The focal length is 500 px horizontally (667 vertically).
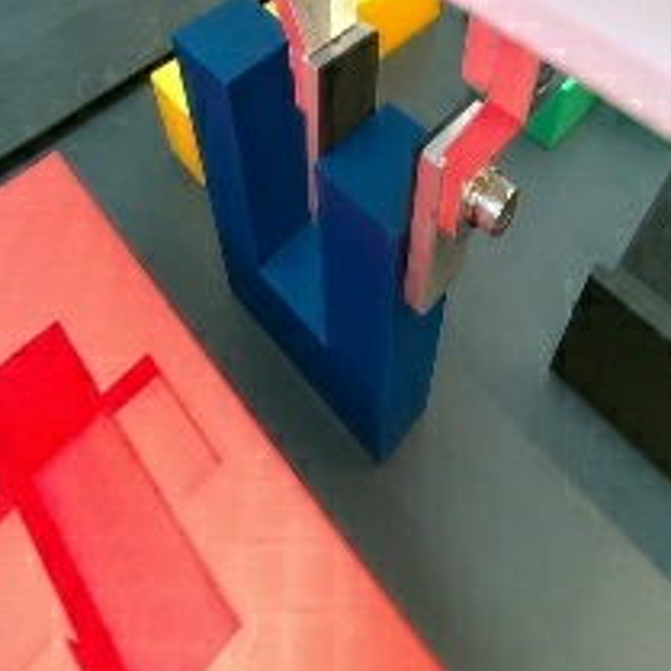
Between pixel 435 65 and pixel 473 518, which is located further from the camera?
pixel 435 65

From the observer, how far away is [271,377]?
0.741 ft

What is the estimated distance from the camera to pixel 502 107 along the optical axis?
10.1 cm

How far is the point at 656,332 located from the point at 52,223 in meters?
0.225

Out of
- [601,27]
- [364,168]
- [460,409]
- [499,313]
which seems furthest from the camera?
[499,313]

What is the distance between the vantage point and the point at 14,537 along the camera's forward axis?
151 mm

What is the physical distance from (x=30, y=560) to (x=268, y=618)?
0.074 meters

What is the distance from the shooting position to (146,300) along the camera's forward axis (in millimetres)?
177

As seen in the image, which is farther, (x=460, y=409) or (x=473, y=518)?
(x=460, y=409)

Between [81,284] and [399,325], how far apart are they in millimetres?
114

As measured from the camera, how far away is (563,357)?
0.213m

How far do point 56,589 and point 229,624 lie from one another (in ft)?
0.182

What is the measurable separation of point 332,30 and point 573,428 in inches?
6.15

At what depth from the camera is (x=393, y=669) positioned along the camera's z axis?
12.4 centimetres

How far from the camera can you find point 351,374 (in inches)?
7.29

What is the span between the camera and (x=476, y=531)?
0.630 feet

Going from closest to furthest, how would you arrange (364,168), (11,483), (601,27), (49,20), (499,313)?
(601,27), (364,168), (11,483), (499,313), (49,20)

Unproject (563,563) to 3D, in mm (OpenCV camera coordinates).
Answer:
(86, 64, 186)

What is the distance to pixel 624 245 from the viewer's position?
255 millimetres

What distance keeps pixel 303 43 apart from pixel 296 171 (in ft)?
0.249

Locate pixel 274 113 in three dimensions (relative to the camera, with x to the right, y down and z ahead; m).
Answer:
(-0.021, -0.059, 0.178)

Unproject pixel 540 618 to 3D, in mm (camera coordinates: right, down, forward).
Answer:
(74, 76, 178)
